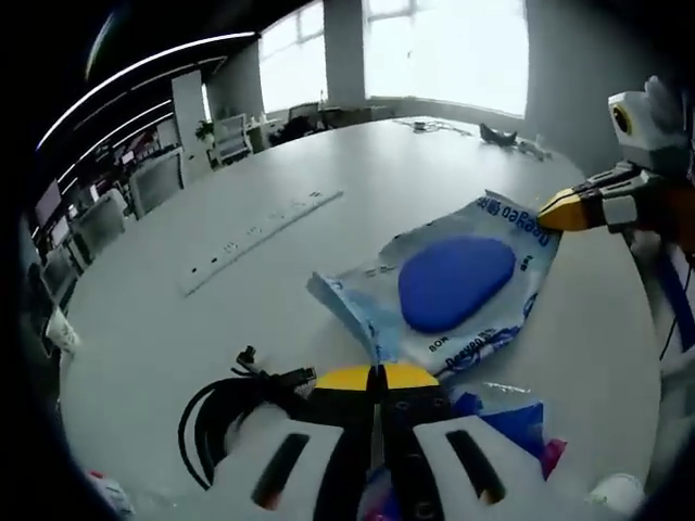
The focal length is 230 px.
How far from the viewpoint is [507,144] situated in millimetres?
770

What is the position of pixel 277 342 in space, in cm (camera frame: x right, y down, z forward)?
(-7.6, 6.1, 17.2)

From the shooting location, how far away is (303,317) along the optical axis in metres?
0.190

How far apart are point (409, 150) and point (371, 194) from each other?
12.91 inches

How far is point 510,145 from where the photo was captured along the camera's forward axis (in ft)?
2.554

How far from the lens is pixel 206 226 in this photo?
327 mm

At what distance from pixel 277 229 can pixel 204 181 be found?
531mm

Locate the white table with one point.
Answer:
[358, 174]

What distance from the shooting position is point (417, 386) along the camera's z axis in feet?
0.276

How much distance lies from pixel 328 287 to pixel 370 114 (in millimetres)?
2313

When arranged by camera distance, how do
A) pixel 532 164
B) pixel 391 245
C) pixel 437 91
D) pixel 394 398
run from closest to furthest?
pixel 394 398
pixel 391 245
pixel 532 164
pixel 437 91

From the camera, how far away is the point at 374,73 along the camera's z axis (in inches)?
74.54

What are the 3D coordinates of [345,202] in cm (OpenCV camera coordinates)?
(-3.7, -10.0, 34.3)

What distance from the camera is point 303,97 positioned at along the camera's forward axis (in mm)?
2582

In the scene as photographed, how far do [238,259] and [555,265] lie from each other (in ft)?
1.317

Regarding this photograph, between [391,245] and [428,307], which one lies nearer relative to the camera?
[428,307]

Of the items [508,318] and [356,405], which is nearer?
[356,405]

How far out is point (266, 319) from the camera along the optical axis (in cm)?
18.9
